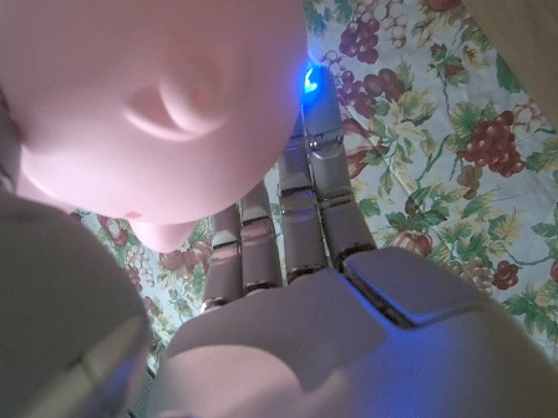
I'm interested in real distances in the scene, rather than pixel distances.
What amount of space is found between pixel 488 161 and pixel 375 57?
226mm

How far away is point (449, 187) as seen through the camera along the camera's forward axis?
47.9 cm

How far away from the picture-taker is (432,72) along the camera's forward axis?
45.3cm

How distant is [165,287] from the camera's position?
22.43 inches

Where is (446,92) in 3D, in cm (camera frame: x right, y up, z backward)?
(24.6, 15.9, -45.6)

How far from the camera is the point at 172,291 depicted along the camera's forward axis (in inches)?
22.35

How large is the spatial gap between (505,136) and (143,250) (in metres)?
0.657

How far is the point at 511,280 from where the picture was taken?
0.502m

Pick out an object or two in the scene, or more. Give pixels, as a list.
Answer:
- piggy bank (155, 102)

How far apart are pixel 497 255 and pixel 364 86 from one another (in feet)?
1.090

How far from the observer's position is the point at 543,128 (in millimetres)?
458

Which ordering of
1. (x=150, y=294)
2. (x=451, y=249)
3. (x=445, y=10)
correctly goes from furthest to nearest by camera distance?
(x=150, y=294) → (x=451, y=249) → (x=445, y=10)

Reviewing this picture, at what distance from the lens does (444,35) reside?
0.445 m

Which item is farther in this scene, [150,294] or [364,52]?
[150,294]

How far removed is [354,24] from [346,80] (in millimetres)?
72

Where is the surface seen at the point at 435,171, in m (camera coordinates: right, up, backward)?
(0.242, 0.054, -0.475)

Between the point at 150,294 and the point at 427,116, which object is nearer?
the point at 427,116

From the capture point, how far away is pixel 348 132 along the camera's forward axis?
476mm
